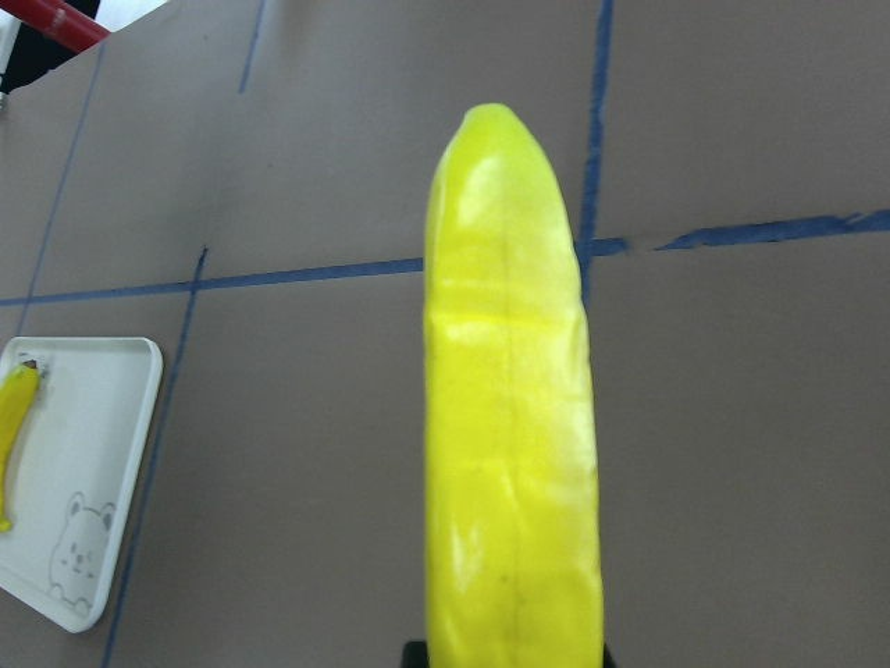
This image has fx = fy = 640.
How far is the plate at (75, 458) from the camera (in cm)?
67.3
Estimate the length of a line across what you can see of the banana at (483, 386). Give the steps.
Physical span ≈ 2.9 cm
Edge pixels: (425, 388), (589, 385)
Span in the image = √((589 - 425)² + (388 - 385)²) = 164 px
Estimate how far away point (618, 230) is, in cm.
36.1
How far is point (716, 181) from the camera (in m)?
0.334
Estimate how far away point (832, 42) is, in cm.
31.7
